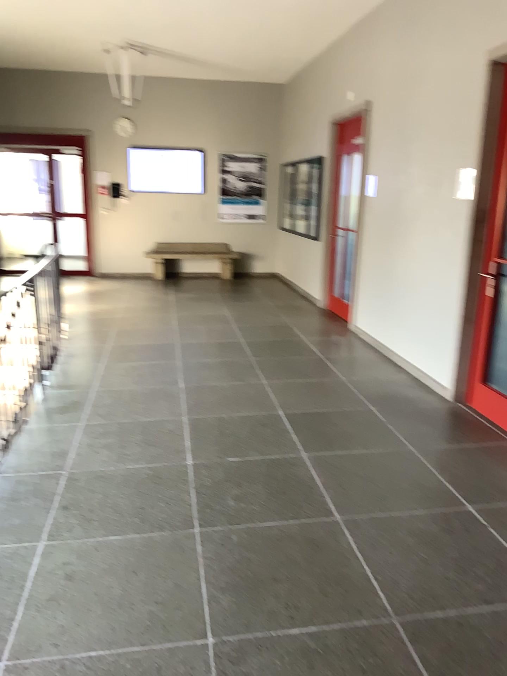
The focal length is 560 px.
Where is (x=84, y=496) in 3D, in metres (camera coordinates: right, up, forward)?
(-0.87, -0.82, 2.89)

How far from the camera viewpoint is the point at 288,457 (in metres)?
3.36

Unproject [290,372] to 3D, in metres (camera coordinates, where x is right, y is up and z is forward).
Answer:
(0.31, -0.32, 4.92)

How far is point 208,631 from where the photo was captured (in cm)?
201

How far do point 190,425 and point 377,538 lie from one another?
5.22ft

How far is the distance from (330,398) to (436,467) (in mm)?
1197

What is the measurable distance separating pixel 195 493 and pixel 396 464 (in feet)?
3.90

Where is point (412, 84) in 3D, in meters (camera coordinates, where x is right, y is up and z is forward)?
(1.35, 2.15, 4.82)

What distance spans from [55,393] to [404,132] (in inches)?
145

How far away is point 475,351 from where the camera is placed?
4.07m

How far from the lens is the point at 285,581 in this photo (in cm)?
228

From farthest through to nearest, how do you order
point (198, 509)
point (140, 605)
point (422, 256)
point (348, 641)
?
1. point (422, 256)
2. point (198, 509)
3. point (140, 605)
4. point (348, 641)

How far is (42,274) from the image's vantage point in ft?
14.3

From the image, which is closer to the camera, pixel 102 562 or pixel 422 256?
pixel 102 562

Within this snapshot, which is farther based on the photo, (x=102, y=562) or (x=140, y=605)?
(x=102, y=562)

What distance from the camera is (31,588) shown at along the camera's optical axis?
2221 mm

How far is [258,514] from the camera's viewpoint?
275cm

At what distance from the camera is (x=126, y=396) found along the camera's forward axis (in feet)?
14.0

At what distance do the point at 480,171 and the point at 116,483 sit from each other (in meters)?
3.11

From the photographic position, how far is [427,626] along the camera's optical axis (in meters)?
2.07

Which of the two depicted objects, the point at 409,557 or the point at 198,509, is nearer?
the point at 409,557

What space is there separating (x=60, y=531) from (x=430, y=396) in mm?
2935

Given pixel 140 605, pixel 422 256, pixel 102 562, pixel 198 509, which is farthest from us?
pixel 422 256
